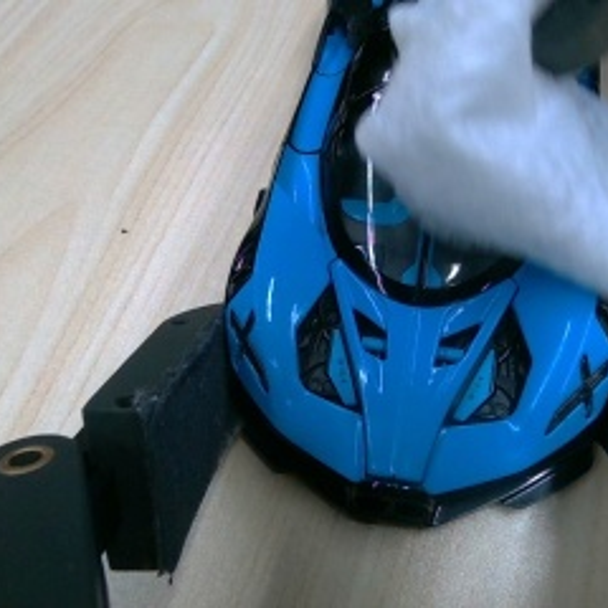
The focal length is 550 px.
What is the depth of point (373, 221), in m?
0.09
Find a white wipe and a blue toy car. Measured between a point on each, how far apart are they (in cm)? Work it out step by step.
White wipe: at (510, 158), depth ≈ 6.6 cm
Blue toy car: at (424, 355), depth ≈ 8.1 cm
Difference across the image ≈ 2.7 cm
Depth difference = 8.1 − 6.6 = 1.5 cm
Distance = √(difference across the image² + depth difference²) = √(2.7² + 1.5²) = 3.1 cm
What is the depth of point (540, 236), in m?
0.07
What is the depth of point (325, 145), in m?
0.10
